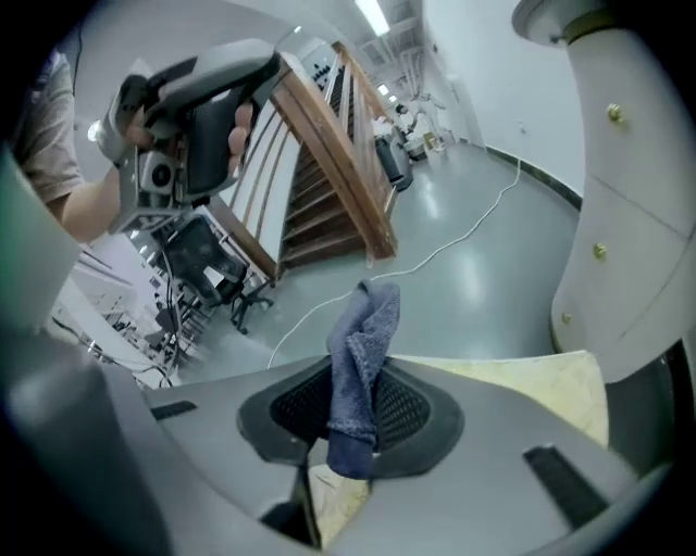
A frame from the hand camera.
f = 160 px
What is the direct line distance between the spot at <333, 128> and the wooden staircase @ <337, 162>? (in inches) 6.4 inches
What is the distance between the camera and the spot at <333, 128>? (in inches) 23.8 inches
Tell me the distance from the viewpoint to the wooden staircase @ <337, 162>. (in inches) 28.2 inches
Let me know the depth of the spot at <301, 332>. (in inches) 38.3 inches
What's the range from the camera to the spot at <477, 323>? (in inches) 20.7 inches
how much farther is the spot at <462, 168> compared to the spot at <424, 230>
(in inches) 17.8 inches
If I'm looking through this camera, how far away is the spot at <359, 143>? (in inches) 41.9 inches
